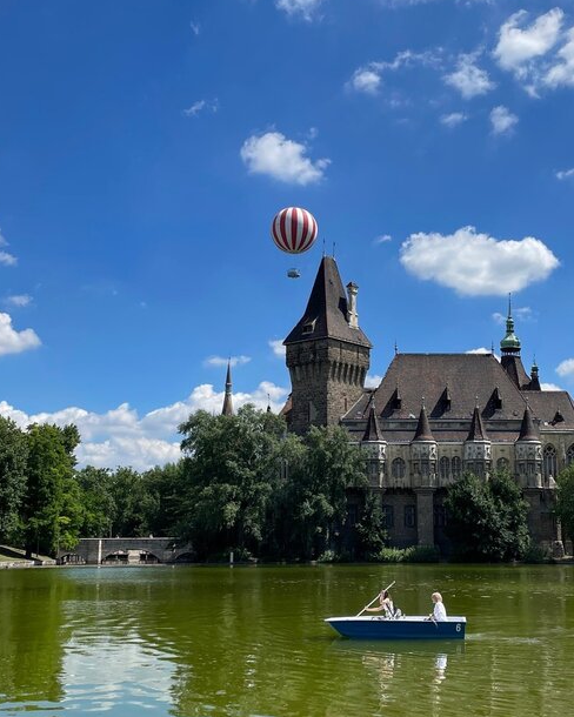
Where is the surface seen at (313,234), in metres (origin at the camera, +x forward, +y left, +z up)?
(43.42, -1.29, 5.86)

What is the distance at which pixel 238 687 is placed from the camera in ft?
54.0

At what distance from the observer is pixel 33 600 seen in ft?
127

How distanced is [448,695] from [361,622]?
22.4 feet

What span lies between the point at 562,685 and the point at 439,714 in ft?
11.1

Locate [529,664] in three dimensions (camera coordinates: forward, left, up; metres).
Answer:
(18.46, -5.01, -6.34)

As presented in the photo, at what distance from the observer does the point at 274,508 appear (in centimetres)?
7845

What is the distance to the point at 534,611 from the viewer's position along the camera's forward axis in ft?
99.5

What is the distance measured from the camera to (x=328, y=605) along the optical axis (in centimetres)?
3331

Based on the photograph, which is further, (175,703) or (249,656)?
(249,656)

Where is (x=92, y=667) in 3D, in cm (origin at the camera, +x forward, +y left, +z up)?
(1946, 405, -648)

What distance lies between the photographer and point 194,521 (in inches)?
3085

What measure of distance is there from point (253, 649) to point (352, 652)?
2.52m

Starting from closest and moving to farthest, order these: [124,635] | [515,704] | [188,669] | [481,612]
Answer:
[515,704] < [188,669] < [124,635] < [481,612]

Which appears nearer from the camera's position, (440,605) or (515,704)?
(515,704)

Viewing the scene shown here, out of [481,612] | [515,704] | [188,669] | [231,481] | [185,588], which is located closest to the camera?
[515,704]

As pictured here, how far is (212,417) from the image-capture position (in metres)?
79.8

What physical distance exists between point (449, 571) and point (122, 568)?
30.2 m

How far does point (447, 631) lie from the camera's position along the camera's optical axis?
846 inches

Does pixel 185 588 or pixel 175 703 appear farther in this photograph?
pixel 185 588

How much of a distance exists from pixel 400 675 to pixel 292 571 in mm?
47428

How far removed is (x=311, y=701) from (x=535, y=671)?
5.14 meters

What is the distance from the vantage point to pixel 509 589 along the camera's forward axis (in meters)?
42.7
